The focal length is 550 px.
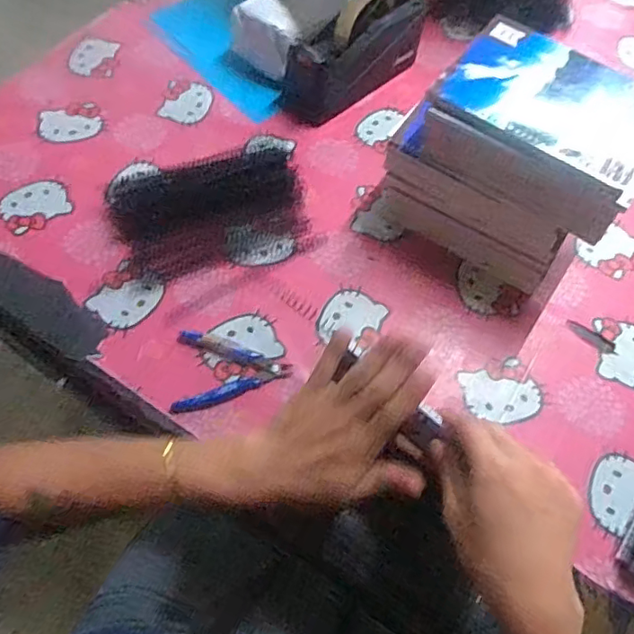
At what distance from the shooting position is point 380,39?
0.725 metres

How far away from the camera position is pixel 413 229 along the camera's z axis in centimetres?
67.7

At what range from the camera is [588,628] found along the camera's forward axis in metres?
0.488

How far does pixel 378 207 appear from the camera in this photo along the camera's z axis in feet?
2.262

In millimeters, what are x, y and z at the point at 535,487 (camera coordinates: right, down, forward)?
(138, 107, 346)

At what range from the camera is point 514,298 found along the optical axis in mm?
634

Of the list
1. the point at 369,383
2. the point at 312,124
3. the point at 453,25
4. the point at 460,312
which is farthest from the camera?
the point at 453,25

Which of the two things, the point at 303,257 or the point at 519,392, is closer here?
the point at 519,392

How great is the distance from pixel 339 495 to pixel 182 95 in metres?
0.606

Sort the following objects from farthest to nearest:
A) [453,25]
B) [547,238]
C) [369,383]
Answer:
[453,25], [547,238], [369,383]

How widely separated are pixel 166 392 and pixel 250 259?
18.5 cm

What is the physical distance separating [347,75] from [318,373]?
47.3 cm

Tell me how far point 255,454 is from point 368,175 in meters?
0.428

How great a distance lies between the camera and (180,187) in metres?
0.664

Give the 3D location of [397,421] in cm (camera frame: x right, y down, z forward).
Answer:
(5.9, 7.7, 40.4)

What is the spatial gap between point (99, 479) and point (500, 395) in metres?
0.396

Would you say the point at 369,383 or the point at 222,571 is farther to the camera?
the point at 222,571

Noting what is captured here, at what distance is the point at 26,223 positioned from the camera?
65.8 centimetres

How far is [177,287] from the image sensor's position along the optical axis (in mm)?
622

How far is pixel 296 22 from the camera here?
72.6cm

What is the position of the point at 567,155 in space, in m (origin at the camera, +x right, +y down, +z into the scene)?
(0.223, -0.143, 0.489)

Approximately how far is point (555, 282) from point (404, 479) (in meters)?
0.357
